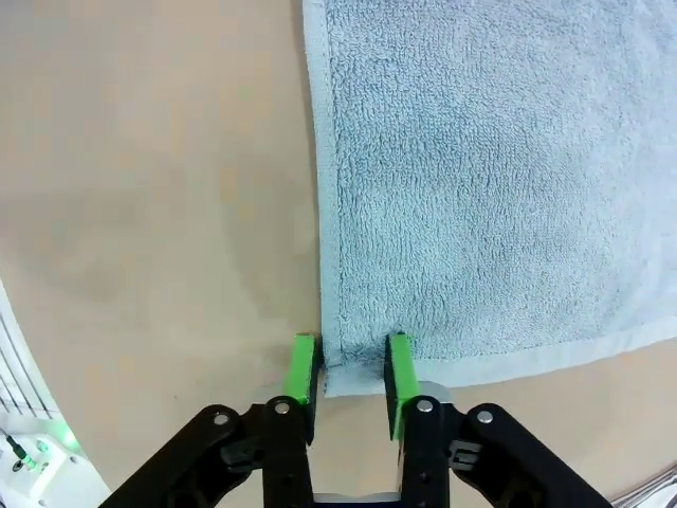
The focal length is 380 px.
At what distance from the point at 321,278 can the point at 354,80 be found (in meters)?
0.07

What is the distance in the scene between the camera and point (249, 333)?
14.9cm

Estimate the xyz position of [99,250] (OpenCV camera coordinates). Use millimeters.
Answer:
(-96, -5, 133)

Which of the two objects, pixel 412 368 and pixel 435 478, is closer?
pixel 435 478

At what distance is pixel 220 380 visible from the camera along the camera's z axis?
0.517ft

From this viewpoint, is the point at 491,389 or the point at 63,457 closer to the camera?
the point at 491,389

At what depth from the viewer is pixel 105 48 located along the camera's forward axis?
0.10 meters

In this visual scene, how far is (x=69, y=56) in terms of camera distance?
0.10 meters

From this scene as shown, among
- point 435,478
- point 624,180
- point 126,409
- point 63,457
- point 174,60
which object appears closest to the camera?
point 435,478

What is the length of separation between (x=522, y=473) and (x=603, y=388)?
15.4cm

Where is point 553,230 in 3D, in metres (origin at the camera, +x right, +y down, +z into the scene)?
(0.088, -0.013, 0.141)

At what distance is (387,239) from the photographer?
13.8cm

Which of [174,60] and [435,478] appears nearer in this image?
[435,478]

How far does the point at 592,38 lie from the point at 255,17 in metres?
0.13

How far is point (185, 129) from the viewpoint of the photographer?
0.391 ft

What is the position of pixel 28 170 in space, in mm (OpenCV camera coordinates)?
(-129, -38, 117)

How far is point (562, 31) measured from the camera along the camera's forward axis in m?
0.11

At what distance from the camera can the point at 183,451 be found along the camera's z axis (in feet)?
0.27

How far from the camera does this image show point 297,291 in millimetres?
144

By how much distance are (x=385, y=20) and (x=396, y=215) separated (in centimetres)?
6.9

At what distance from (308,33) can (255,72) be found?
0.072 feet

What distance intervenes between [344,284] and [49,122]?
0.14 meters

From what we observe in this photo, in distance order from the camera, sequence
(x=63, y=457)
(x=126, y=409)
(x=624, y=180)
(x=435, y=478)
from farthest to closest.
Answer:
(x=63, y=457), (x=126, y=409), (x=624, y=180), (x=435, y=478)
